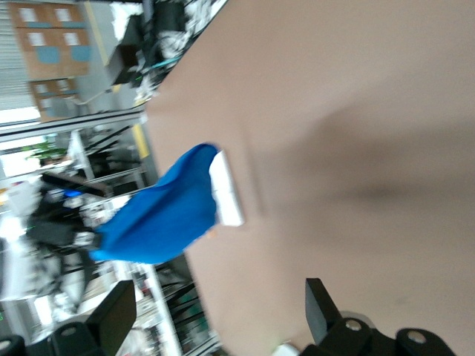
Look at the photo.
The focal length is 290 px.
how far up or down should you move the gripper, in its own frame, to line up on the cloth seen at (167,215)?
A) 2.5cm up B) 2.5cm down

B) 2.5cm down

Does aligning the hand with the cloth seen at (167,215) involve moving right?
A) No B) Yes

A) No

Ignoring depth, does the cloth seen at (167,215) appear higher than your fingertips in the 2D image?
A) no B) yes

B) yes

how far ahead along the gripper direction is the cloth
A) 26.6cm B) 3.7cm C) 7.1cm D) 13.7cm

A) 26.6cm

